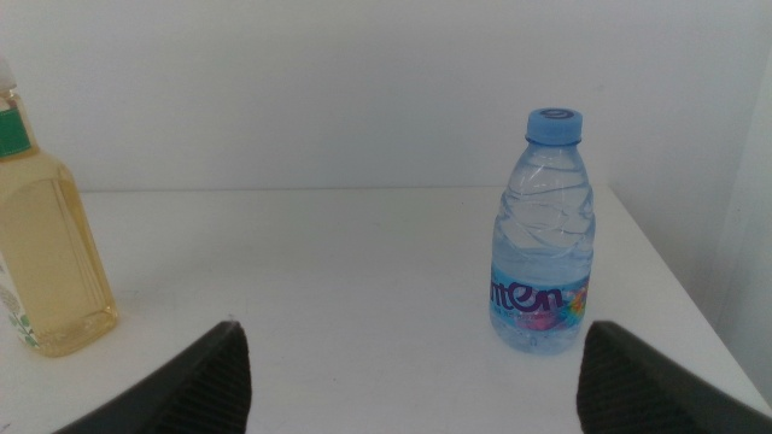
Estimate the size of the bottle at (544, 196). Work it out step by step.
True size ≈ 16.3 cm
Edges: (536, 352), (550, 109)
Size in the image = √((550 - 536)² + (352 - 109)²) = 243 px
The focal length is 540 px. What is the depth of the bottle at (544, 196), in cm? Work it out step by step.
Depth = focal length × true size / size in the image = 540 × 16.3 / 243 = 36.2 cm
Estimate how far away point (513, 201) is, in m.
0.342
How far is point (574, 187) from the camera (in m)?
0.326
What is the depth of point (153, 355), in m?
0.393
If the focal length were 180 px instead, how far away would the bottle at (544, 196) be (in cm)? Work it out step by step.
Depth = focal length × true size / size in the image = 180 × 16.3 / 243 = 12.1 cm
